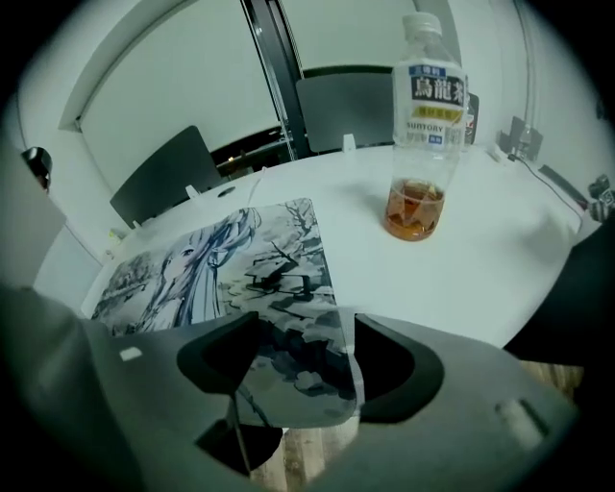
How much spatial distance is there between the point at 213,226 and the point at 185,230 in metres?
0.115

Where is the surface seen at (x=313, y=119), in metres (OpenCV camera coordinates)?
(0.026, -0.377, 0.362)

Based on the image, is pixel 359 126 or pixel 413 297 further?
pixel 359 126

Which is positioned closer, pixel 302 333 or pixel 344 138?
pixel 302 333

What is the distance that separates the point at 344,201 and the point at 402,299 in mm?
169

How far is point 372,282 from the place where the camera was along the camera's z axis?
127 mm

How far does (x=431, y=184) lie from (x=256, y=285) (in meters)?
0.200

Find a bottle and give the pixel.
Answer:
(424, 124)

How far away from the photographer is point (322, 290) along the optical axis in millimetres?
133

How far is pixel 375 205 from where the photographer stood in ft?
0.675

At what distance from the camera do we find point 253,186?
0.380 m

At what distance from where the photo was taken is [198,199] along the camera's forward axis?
0.472 metres

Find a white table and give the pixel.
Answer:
(519, 241)

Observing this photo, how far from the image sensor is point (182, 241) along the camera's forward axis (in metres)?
0.271

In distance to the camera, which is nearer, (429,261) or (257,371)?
(257,371)

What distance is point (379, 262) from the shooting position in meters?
0.140

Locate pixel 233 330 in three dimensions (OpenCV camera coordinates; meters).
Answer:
(-0.035, 0.042, 0.061)

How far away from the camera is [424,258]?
0.129 m

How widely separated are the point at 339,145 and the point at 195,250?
1.643 feet
